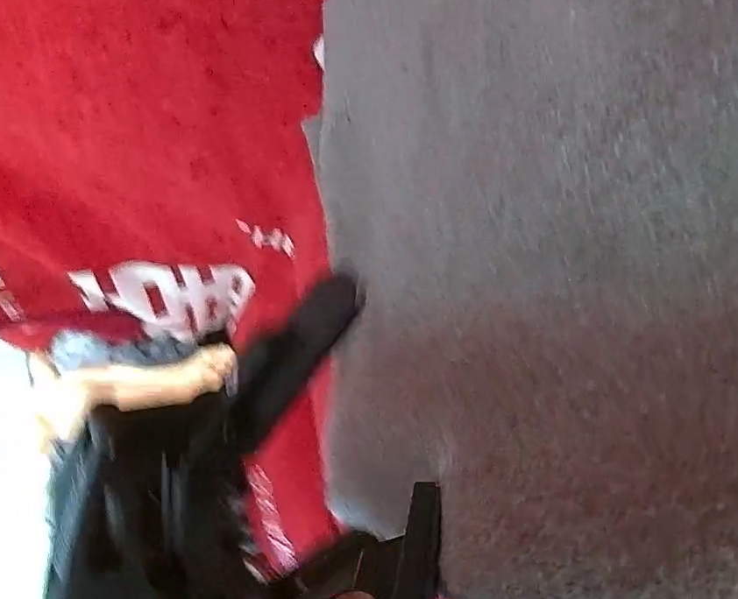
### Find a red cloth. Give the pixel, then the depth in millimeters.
x=102, y=56, 300 mm

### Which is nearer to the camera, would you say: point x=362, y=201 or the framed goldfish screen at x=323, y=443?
not found

